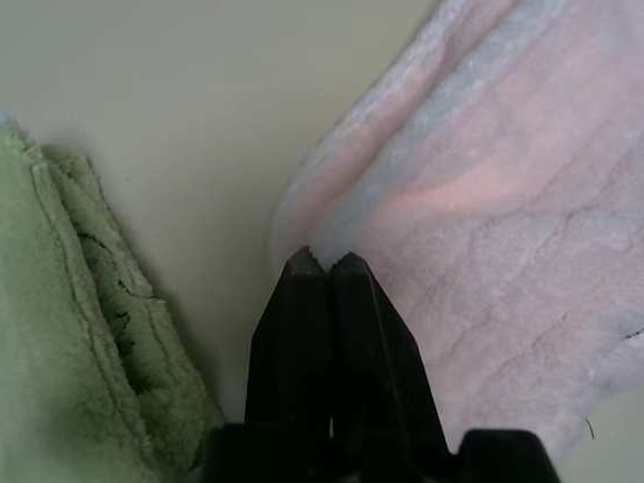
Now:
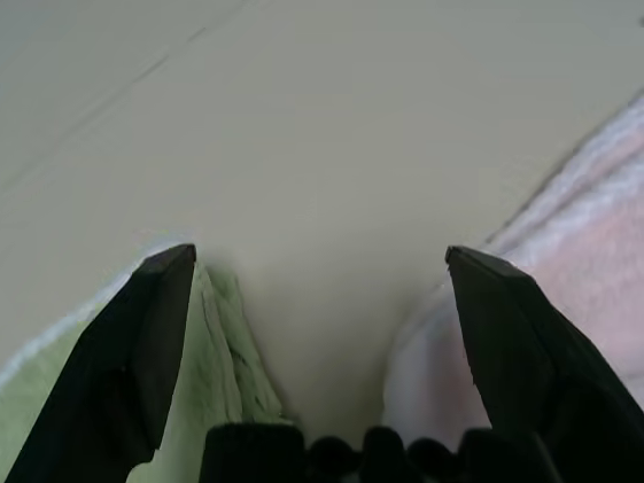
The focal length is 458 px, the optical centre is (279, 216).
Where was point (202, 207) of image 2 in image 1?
[37, 79]
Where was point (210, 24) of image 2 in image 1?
out of view
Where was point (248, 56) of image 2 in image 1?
out of view
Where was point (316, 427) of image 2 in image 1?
[194, 303]
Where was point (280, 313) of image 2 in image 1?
[144, 190]
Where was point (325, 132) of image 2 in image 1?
out of view
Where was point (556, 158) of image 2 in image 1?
out of view
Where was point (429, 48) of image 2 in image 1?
out of view
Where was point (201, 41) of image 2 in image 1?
out of view
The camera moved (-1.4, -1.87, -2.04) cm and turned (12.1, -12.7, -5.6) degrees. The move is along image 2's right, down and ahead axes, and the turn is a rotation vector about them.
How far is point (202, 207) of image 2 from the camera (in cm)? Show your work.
In image 1: (37, 79)
Lens distortion: small
Corrected for the turn = (37, 79) rotated by (-12.1, 12.7, 5.6) degrees = (170, 171)
Shift in y = 171 - 207 = -36 px
Pixels from centre = 171 - 216 = -45 px
Depth = (focal length × move down - pixels from centre × move ahead) / shift = (458 × (-1.87) - (-45) × (-2.04)) / (-36) = (-856.46 - 91.8) / (-36) = -948.26 / (-36) = 26.3 cm
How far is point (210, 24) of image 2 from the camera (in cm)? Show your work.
In image 1: out of view, so can't triangulate
Depth ≈ 33.8 cm
